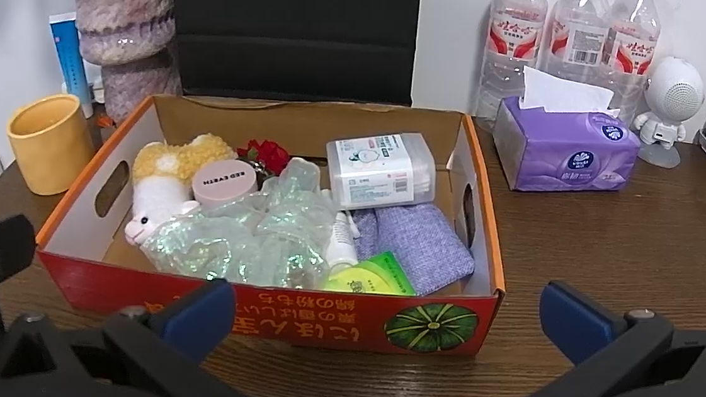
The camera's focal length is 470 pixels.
**Would light from a torch held at the purple tissue pack at 547,151 have to travel right or left across the picture to reach the plush alpaca at 162,168?**
Left.

**Suppose a light puff of air blows the plush alpaca at 162,168 slightly toward the camera's left. Do the plush alpaca at 162,168 and the green packet at 380,276 end up closer together or further apart?**
Further apart.

**If the image were flipped left-to-right, on which side of the green packet at 380,276 would the purple tissue pack at 547,151 be, right or left?**
Left.

